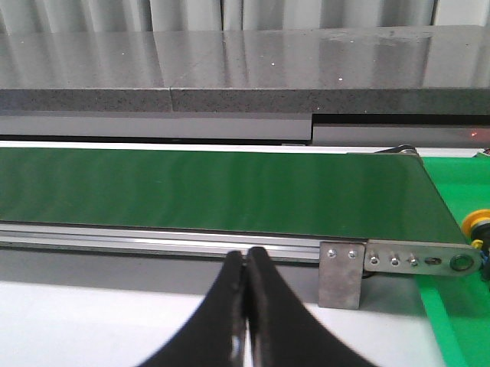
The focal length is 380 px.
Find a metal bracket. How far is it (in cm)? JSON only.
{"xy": [341, 258], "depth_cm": 29.8}
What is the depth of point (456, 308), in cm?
31.5
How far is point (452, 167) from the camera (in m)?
0.481
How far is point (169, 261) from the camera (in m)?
0.386
